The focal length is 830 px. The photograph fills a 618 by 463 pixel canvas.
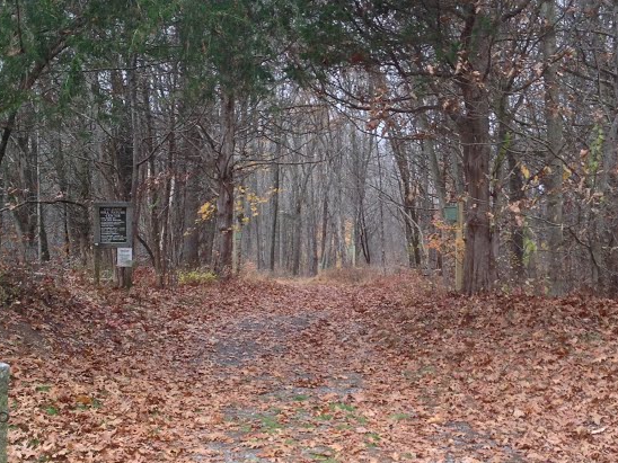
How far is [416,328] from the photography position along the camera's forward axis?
51.6 feet

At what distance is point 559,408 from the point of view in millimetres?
9641

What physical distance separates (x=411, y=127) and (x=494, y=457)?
1291 cm

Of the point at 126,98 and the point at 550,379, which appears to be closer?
the point at 550,379

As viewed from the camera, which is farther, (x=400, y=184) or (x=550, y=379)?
(x=400, y=184)

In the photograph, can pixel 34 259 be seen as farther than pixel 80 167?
No

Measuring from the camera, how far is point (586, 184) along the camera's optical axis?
1447 cm

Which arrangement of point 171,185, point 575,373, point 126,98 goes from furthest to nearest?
point 171,185 → point 126,98 → point 575,373

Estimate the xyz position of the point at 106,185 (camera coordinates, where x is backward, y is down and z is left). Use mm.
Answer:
(-26620, -1408, 6317)

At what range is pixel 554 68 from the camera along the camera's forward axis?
50.4ft

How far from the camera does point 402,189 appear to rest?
110 feet

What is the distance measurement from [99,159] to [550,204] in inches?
493

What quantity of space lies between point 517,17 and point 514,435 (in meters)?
8.66

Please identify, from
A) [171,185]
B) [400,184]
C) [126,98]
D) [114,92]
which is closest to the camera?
[114,92]

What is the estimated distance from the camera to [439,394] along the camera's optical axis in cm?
1117

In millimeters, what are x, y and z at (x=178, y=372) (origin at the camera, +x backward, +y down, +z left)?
(-12679, 2158, 1986)

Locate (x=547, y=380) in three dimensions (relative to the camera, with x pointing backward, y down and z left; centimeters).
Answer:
(-1071, 196, -314)

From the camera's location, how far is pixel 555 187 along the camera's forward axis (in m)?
16.0

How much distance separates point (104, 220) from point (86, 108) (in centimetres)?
321

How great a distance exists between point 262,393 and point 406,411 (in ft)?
7.19

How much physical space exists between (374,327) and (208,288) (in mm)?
7923

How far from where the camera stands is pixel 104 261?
80.8ft

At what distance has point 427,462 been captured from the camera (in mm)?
8171
